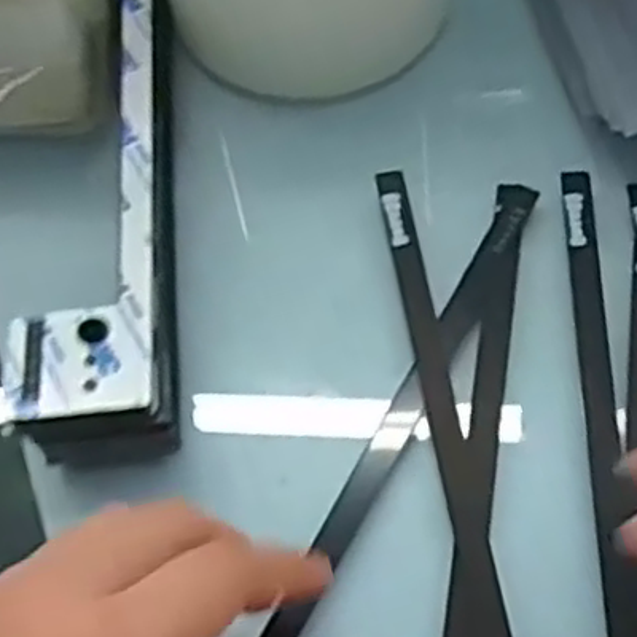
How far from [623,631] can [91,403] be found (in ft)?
0.573

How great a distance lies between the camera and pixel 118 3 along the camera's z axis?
39.9 cm

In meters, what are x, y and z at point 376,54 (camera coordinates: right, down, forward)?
(0.023, -0.101, 0.412)

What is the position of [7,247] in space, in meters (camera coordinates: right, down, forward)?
(-0.123, -0.027, 0.425)

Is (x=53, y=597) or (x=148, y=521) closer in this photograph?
(x=53, y=597)

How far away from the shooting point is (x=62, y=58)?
15.04 inches

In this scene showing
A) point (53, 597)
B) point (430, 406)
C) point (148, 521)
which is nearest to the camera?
point (53, 597)

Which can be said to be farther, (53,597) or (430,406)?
(430,406)

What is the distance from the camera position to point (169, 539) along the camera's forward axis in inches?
10.06

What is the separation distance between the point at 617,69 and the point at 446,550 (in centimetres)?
17.7

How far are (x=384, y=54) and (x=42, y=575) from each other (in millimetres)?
252

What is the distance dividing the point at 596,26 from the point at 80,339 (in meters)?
0.209

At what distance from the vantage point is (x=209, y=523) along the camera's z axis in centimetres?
26.5

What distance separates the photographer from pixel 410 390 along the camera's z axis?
353 mm

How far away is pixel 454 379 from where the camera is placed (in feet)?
1.132

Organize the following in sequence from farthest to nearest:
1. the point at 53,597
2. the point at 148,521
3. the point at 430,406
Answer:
the point at 430,406 → the point at 148,521 → the point at 53,597

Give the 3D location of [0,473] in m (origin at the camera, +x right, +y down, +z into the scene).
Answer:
(-0.105, 0.052, 0.349)

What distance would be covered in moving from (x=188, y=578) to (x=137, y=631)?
0.83 inches

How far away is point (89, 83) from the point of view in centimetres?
39.3

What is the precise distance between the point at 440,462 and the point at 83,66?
19.2 cm

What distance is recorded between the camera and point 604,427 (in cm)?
33.2

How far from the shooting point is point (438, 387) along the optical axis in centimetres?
34.5
